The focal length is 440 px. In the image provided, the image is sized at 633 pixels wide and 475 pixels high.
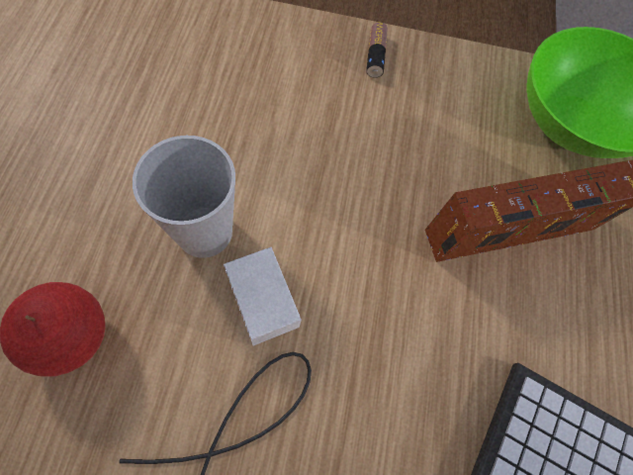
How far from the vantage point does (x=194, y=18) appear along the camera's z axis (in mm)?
559

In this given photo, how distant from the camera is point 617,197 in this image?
408 mm

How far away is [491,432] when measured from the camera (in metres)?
0.395

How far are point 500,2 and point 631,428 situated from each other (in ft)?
5.008

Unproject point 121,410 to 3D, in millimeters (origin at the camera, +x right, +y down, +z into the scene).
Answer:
(-172, 152, 382)

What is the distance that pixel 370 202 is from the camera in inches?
18.96

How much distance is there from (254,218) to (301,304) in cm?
10.3

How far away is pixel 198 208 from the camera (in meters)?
0.455

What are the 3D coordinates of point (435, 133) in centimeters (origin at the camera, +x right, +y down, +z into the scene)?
(13.9, -12.2, 52.4)

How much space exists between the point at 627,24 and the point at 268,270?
48.65 inches

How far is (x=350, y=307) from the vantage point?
436mm

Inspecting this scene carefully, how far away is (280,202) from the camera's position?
47.2 centimetres

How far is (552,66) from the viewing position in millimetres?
545

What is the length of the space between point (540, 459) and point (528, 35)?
1481 mm
